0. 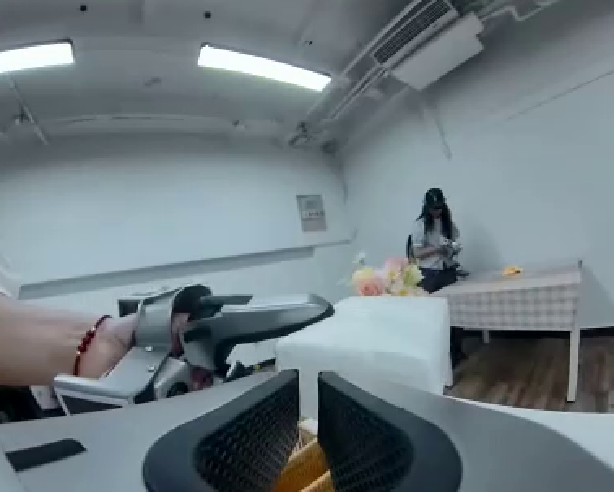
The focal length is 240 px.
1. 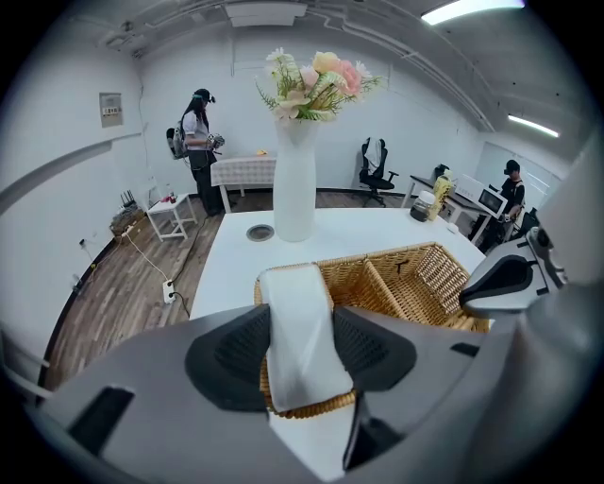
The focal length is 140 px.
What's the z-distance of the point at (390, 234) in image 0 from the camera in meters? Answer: 3.28 metres
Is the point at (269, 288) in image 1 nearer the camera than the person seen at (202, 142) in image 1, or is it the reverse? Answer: The point at (269, 288) in image 1
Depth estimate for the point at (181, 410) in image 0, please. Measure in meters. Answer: 0.06 metres
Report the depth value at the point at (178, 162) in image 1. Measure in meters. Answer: 1.92 metres
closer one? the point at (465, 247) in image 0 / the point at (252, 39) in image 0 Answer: The point at (252, 39) in image 0
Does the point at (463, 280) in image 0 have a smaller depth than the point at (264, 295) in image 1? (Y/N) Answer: N
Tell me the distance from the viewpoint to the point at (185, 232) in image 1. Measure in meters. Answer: 1.53 metres
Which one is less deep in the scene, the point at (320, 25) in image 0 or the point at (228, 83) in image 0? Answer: The point at (320, 25) in image 0
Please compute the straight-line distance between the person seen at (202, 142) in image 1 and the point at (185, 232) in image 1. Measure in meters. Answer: 1.12 metres
